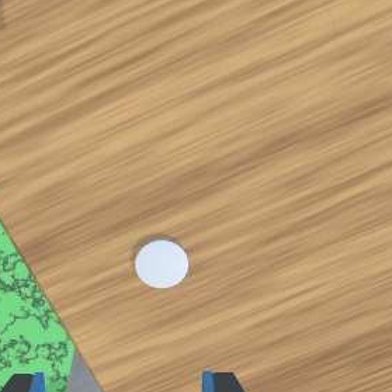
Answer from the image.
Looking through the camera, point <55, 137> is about 216 mm away.
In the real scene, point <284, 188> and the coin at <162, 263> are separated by 52 mm, point to point.
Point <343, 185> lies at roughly 229 mm from the camera.
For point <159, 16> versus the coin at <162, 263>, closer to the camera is point <159, 16>.
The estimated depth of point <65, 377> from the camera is 1345 mm.
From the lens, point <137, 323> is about 246 mm away.
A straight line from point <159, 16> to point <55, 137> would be 54 mm long.
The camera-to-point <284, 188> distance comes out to 228 mm.
